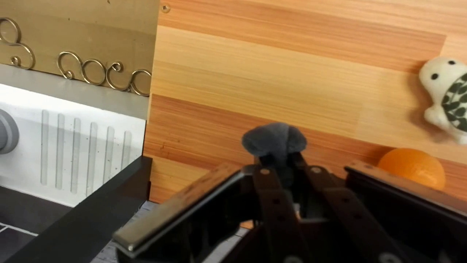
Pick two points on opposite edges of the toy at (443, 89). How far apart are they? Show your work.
True span ~ 5.3 cm
Edge pixels: (443, 57), (443, 129)
Apparent span = 129 - 57 = 72 px
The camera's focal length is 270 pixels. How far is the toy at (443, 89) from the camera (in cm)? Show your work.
Distance = focal length * true span / apparent span = 270 * 5.3 / 72 = 19.9 cm
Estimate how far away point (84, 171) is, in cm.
28.5
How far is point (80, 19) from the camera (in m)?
0.35
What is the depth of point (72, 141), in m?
0.28
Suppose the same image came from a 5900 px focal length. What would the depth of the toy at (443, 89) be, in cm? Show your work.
Distance = focal length * true span / apparent span = 5900 * 5.3 / 72 = 434.3 cm
